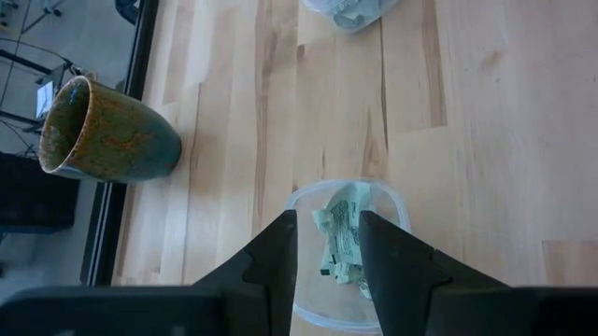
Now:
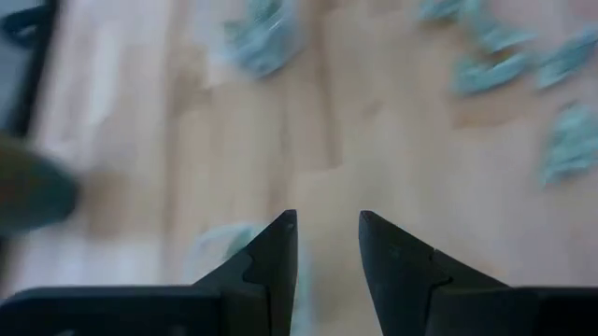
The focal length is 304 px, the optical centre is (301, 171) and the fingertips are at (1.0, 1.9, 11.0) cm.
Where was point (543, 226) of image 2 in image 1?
out of view
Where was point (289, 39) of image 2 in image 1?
out of view
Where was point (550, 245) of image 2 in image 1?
out of view
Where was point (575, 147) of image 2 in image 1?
out of view
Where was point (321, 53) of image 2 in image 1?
[429, 1]
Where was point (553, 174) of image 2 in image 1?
out of view
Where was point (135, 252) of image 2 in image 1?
[232, 205]
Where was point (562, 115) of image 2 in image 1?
out of view
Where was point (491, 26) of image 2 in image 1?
out of view
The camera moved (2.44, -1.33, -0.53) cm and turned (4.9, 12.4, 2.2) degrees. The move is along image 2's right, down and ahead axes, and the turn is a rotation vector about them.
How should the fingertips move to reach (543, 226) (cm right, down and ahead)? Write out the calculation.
In image 1: out of view, so can't triangulate
Estimated depth ≈ 18.3 cm
Right of the camera ≈ 14.8 cm
Down from the camera ≈ 3.4 cm
Offset = (right, down, depth) − fingertips = (14.8, 3.4, 18.3) − (1.0, 1.9, 11.0) = (13.8, 1.5, 7.3) cm
Is that point where the fingertips would close? no
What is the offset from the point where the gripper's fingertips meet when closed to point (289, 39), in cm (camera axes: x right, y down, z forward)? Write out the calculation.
In image 1: out of view, so can't triangulate
Estimated depth ≈ 27.6 cm
Right of the camera = (x − centre x) × depth / focal length = (289 − 301) × 27.6 / 304 = -1.1 cm
Down from the camera = (y − centre y) × depth / focal length = (39 − 171) × 27.6 / 304 = -12.0 cm
Offset = (right, down, depth) − fingertips = (-1.1, -12.0, 27.6) − (1.0, 1.9, 11.0) = (-2.1, -13.9, 16.6) cm
Is that point where the fingertips would close? no
